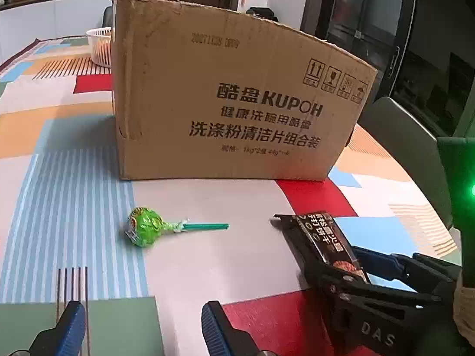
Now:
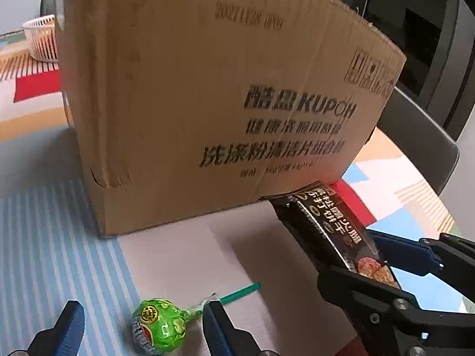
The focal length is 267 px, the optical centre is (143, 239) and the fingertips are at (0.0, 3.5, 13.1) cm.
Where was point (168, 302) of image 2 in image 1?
[152, 210]
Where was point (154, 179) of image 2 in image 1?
[158, 139]
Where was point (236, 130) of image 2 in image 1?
[213, 112]
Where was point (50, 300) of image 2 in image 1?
[76, 212]
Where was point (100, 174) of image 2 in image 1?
[124, 129]
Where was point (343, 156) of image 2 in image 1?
[321, 153]
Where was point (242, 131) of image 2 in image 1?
[218, 113]
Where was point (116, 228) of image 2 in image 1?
[131, 171]
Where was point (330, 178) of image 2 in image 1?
[313, 172]
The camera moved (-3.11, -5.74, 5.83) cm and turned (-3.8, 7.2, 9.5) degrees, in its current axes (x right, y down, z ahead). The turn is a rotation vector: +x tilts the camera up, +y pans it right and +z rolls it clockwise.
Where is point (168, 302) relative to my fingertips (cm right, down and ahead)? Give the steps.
Match in image 1: (152, 210)
Lens distortion: small
Corrected for the turn = (152, 210) rotated by (3.8, -7.2, -9.5) degrees = (112, 193)
Disparity in y = 193 - 302 = -109 px
Pixels from centre = 193 - 239 = -46 px
Depth = (focal length * move down - pixels from centre * move ahead) / disparity = (267 * (-5.74) - (-46) * 5.83) / (-109) = (-1532.58 - (-268.18)) / (-109) = -1264.4 / (-109) = 11.6 cm
Right of the camera = (x - centre x) * depth / focal length = (168 - 143) * 11.6 / 267 = 1.1 cm
Down from the camera = (y - centre y) * depth / focal length = (302 - 239) * 11.6 / 267 = 2.7 cm
From the fingertips = (right, down, depth) - fingertips = (1.1, 2.7, 11.6) - (0.0, 3.5, 13.1) = (1.1, -0.8, -1.5) cm
Between the fingers? maybe
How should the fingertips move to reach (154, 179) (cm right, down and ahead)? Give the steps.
Match in image 1: (158, 139)
Lens distortion: too large to triangulate
Estimated depth ≈ 12.4 cm
Right of the camera = (x - centre x) * depth / focal length = (154 - 143) * 12.4 / 267 = 0.5 cm
Down from the camera = (y - centre y) * depth / focal length = (179 - 239) * 12.4 / 267 = -2.8 cm
From the fingertips = (right, down, depth) - fingertips = (0.5, -2.8, 12.4) - (0.0, 3.5, 13.1) = (0.5, -6.3, -0.7) cm
Between the fingers? no
